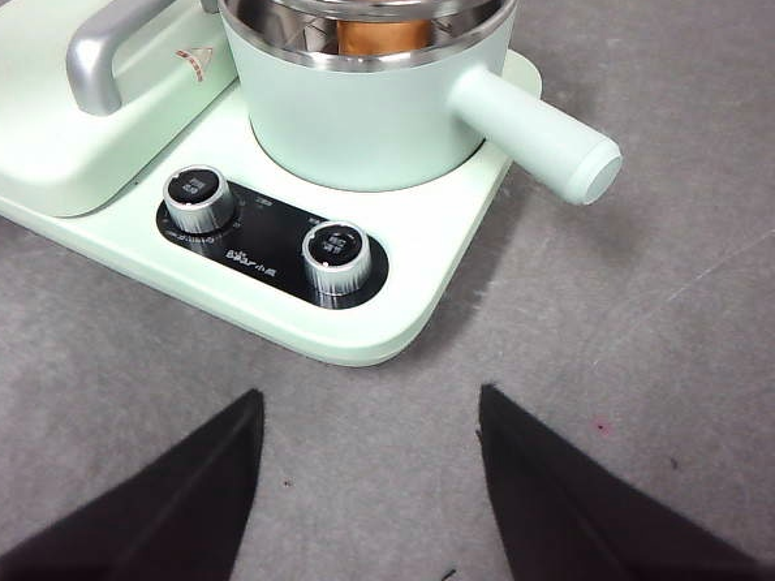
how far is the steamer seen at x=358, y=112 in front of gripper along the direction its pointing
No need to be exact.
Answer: 7 inches.
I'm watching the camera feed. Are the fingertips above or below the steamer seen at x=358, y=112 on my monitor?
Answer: Below.
